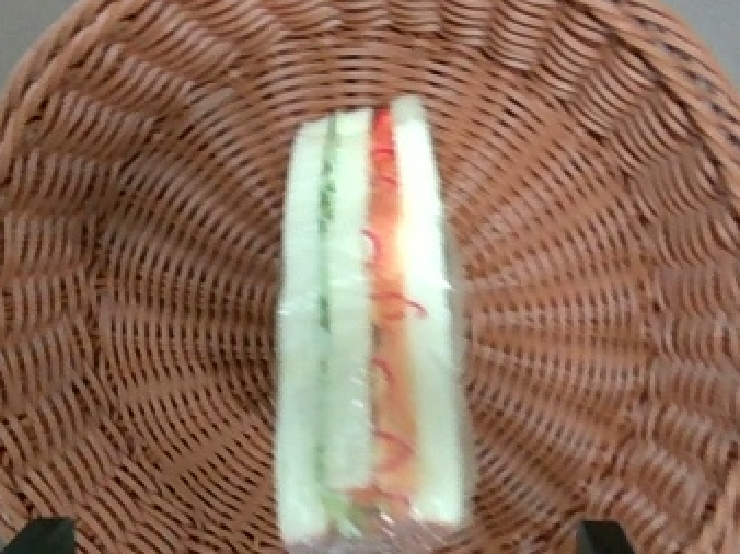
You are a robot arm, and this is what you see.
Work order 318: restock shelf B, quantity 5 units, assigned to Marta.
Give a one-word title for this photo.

Lunch

Please state the horizontal and vertical adjustment that aligns the gripper's axis with the sandwich at (373, 327). Use cm.

0.6 centimeters right, then 2.0 centimeters up

Distance the end effector must still advance to come level with the sandwich at (373, 327)? Use cm.

8.3 centimeters

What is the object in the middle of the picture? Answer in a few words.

A wrapped sandwich

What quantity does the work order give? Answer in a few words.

5 units

need to line the fingers up with the basket at (130, 294), which way, left or right?

Left

Along the direction of approach, how far does the basket at (130, 294) lie ahead of the tips? Use cm.

16.9 centimeters

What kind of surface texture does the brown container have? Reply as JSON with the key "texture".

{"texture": "woven"}

